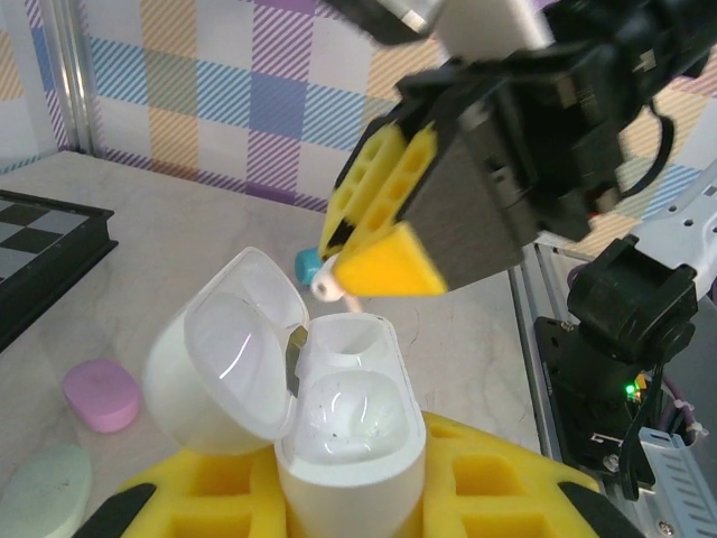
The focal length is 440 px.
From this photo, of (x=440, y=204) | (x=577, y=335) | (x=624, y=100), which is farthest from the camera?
(x=577, y=335)

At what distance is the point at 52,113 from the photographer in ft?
2.300

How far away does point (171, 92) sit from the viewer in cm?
69.9

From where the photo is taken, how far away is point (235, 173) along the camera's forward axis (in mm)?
750

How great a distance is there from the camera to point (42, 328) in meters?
0.384

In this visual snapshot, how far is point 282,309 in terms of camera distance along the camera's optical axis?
0.278ft

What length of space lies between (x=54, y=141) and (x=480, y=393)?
0.759m

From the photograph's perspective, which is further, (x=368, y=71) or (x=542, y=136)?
(x=368, y=71)

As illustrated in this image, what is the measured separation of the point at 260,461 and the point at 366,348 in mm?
28

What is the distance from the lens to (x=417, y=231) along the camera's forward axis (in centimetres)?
14.3

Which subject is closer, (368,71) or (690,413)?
(690,413)

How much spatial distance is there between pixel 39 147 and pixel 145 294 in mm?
439

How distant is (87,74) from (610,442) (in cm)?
86.1

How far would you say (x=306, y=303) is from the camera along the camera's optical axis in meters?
0.475

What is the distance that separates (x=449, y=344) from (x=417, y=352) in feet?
0.137

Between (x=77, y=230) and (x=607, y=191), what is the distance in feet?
1.554

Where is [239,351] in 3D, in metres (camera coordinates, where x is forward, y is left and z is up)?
(0.062, 0.016, -0.011)

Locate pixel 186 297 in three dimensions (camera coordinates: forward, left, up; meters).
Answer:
(0.452, 0.170, -0.028)

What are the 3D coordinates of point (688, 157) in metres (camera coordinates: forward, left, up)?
(0.597, -0.461, 0.155)

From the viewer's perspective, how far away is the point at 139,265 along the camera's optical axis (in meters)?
0.484

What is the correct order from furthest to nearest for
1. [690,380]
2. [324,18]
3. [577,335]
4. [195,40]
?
1. [195,40]
2. [324,18]
3. [690,380]
4. [577,335]

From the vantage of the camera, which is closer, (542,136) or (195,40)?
(542,136)

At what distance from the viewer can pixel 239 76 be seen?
0.666 m
